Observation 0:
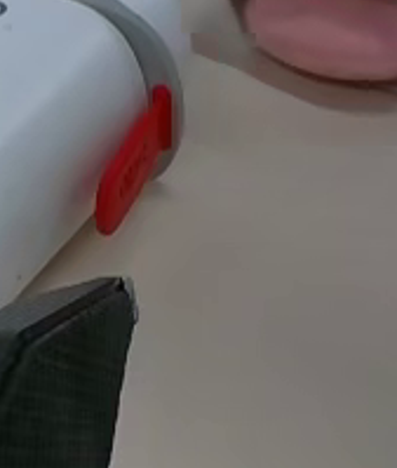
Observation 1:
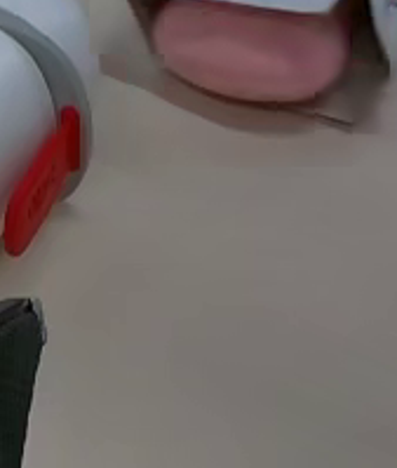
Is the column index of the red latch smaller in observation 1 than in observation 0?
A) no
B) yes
B) yes

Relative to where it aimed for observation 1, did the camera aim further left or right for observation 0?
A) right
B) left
B) left

